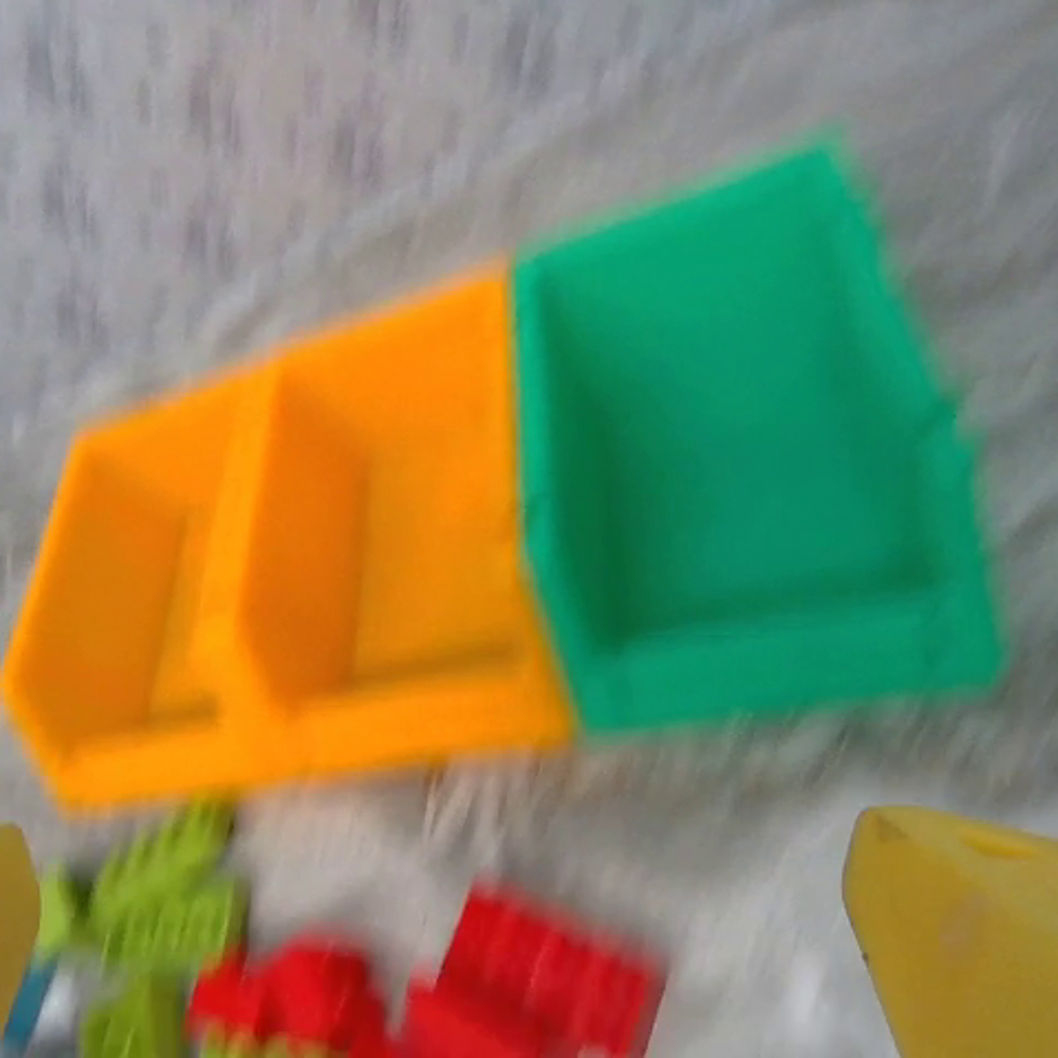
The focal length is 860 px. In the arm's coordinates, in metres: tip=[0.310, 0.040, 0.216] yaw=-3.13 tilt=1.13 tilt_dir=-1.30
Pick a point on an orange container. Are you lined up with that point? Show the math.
Orange container: pixel (278, 594)
Where the gripper would land if it went straight down: (787, 1022)
Offset right in the picture ≈ -0.144 m
Offset up in the picture ≈ 0.152 m
Picture right, in the arm's axes = (cos(yaw), sin(yaw)) = (cos(-3.13), sin(-3.13)) = (-1.000, -0.012)
Picture up, in the arm's axes = (-sin(yaw), cos(yaw)) = (0.012, -1.000)
Move = offset right × picture right + offset up × picture up = -0.144 × (-1.000, -0.012) + 0.152 × (0.012, -1.000) = (0.146, -0.150) m
Target = tip + move = (0.310, 0.040) + (0.146, -0.150) = (0.456, -0.110) m
Length of the move = √(0.146² + (-0.150)²) = 0.209 m
Lined up (within 0.02 m)? 0.209 ≥ 0.02, so no
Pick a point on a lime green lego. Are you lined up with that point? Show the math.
Lime green lego: pixel (179, 849)
Where the gripper would land if it went straight down: (787, 1022)
Offset right in the picture ≈ -0.214 m
Offset up in the picture ≈ 0.072 m
Picture right, in the arm's axes = (cos(yaw), sin(yaw)) = (cos(-3.13), sin(-3.13)) = (-1.000, -0.012)
Picture up, in the arm's axes = (-sin(yaw), cos(yaw)) = (0.012, -1.000)
Move = offset right × picture right + offset up × picture up = -0.214 × (-1.000, -0.012) + 0.072 × (0.012, -1.000) = (0.215, -0.069) m
Target = tip + move = (0.310, 0.040) + (0.215, -0.069) = (0.525, -0.029) m
Length of the move = √(0.215² + (-0.069)²) = 0.226 m
Lined up (within 0.02 m)? 0.226 ≥ 0.02, so no
